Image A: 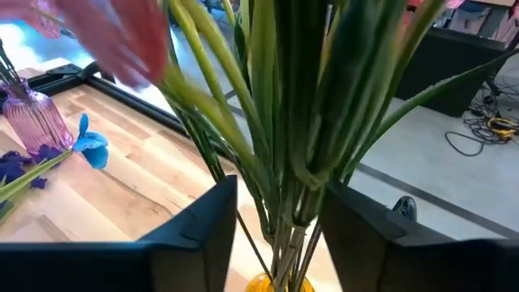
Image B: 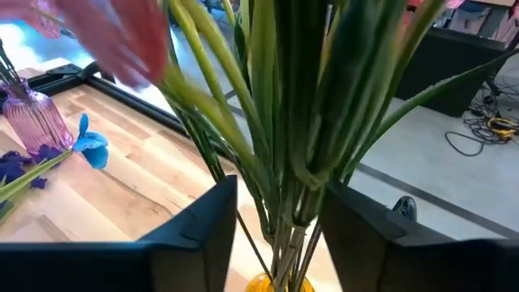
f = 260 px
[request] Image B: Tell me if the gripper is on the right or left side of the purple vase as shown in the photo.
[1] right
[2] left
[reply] [1] right
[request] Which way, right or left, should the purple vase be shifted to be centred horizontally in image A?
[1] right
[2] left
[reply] [1] right
